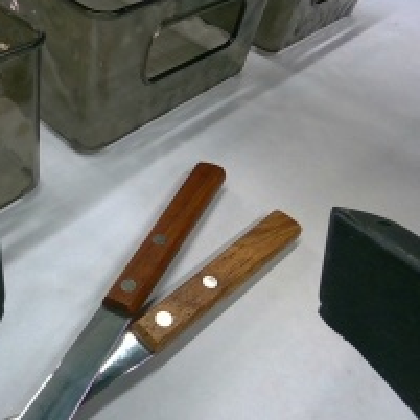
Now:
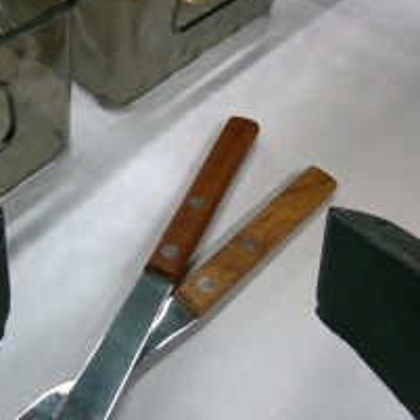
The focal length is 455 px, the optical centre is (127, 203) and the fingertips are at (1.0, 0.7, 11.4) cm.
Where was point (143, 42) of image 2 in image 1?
[112, 90]
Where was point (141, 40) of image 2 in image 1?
[110, 88]
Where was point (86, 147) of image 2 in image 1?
[55, 187]
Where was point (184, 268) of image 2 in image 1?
[144, 304]
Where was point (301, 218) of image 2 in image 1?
[264, 259]
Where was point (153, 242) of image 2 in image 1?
[113, 277]
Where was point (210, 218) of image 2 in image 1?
[172, 256]
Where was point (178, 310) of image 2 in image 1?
[134, 344]
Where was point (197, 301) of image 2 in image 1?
[153, 336]
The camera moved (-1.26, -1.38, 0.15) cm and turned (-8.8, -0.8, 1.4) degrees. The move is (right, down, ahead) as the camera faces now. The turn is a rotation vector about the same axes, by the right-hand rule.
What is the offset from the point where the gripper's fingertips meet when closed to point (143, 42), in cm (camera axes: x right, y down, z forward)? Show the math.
In image 1: (112, 90)
Lens distortion: small
Corrected for the turn = (112, 90) rotated by (8.8, 0.8, -1.4) degrees = (114, 13)
Shift in x = 114 − 143 = -29 px
Pixels from centre = 114 − 127 = -13 px
Depth = (focal length × move right − pixels from centre × move ahead) / shift = (455 × (-1.26) − (-13) × 0.15) / (-29) = (-573.3 − (-1.95)) / (-29) = -571.35 / (-29) = 19.7 cm
Right of the camera = (x − centre x) × depth / focal length = (143 − 127) × 19.7 / 455 = 0.7 cm
Down from the camera = (y − centre y) × depth / focal length = (42 − 203) × 19.7 / 455 = -7.0 cm
From the fingertips = (right, down, depth) − fingertips = (0.7, -7.0, 19.7) − (1.0, 0.7, 11.4) = (-0.3, -7.7, 8.3) cm
Would closing now pinch that exact spot? no
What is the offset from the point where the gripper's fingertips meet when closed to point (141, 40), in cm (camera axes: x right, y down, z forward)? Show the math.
In image 1: (110, 88)
Lens distortion: small
Corrected for the turn = (110, 88) rotated by (8.8, 0.8, -1.4) degrees = (112, 11)
Shift in x = 112 − 141 = -29 px
Pixels from centre = 112 − 127 = -15 px
Depth = (focal length × move right − pixels from centre × move ahead) / shift = (455 × (-1.26) − (-15) × 0.15) / (-29) = (-573.3 − (-2.25)) / (-29) = -571.05 / (-29) = 19.7 cm
Right of the camera = (x − centre x) × depth / focal length = (141 − 127) × 19.7 / 455 = 0.6 cm
Down from the camera = (y − centre y) × depth / focal length = (40 − 203) × 19.7 / 455 = -7.1 cm
From the fingertips = (right, down, depth) − fingertips = (0.6, -7.1, 19.7) − (1.0, 0.7, 11.4) = (-0.4, -7.8, 8.3) cm
Would closing now pinch that exact spot? no
